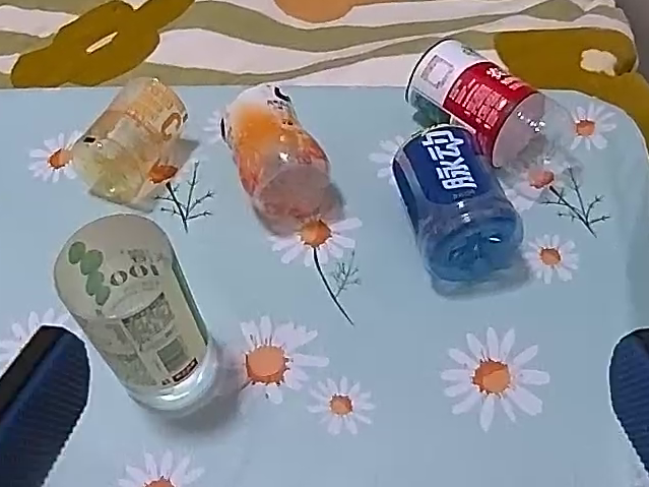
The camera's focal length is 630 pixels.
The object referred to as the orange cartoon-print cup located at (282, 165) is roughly 0.10 metres long.
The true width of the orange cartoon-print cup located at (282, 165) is 0.06 metres.
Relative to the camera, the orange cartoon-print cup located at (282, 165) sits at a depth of 0.40 metres.
